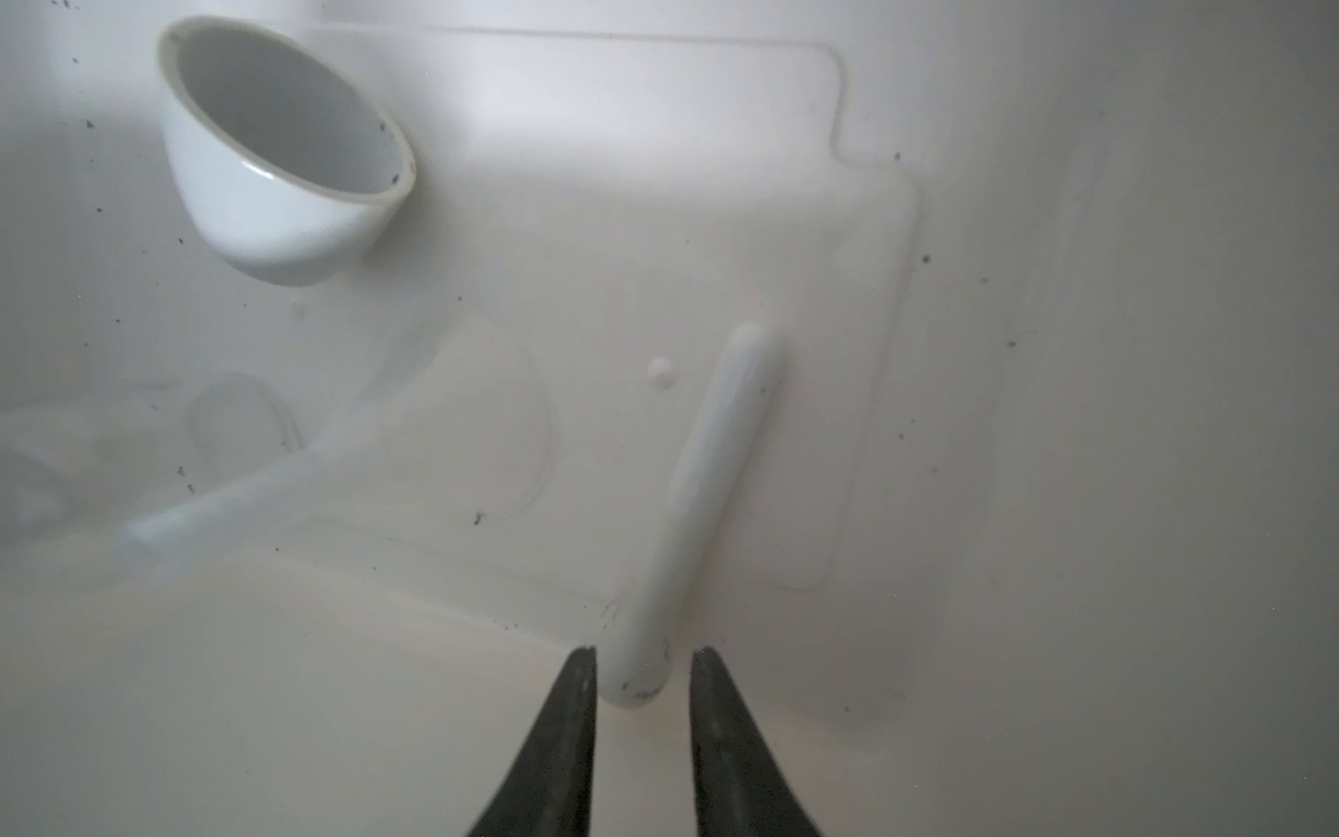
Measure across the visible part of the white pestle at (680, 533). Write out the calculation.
Actual size ≈ 11.8 cm
Edges: (615, 705), (761, 325)
Size in pixels = √((761 - 615)² + (705 - 325)²) = 407 px
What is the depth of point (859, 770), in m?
0.138
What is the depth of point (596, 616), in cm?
14.7
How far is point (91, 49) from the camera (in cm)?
13.3
